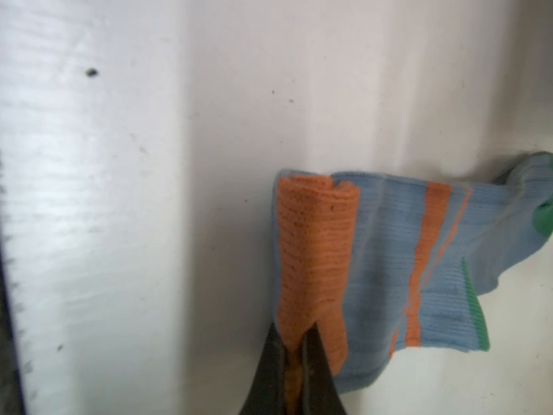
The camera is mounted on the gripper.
Query: The spot at pixel 244,332 closer than the spot at pixel 461,260?
Result: yes
Query: In this picture, how far from the camera is the spot at pixel 219,94?
Result: The spot at pixel 219,94 sits about 0.074 m away.
Query: I need to know: is the spot at pixel 443,323 nearer the camera than the spot at pixel 211,236 is?
Result: no
Query: Where along the depth axis is the spot at pixel 220,15, counting from the camera?
Result: I'd estimate 0.070 m.
Query: I'd like to know the distance between the spot at pixel 443,323 and the spot at pixel 67,383.
Result: That's roughly 0.168 m.
Query: Distance of the spot at pixel 67,383 from the lens?
Result: The depth is 0.072 m.
